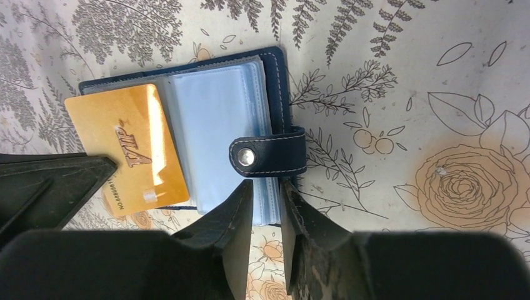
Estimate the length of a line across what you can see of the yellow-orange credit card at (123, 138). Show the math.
Physical span ≈ 8.2 cm
Opposite edges: (109, 91), (146, 209)
Span in the image = √((146 − 109)² + (209 − 91)²) = 124 px
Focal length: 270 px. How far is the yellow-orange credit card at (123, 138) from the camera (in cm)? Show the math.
Depth = focal length × physical span / span in the image = 270 × 8.2 / 124 = 17.9 cm
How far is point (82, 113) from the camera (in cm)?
16.3
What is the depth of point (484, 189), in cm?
11.4
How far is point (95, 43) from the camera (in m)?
0.21
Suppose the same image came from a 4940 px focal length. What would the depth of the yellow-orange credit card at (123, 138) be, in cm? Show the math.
Depth = focal length × physical span / span in the image = 4940 × 8.2 / 124 = 326.7 cm
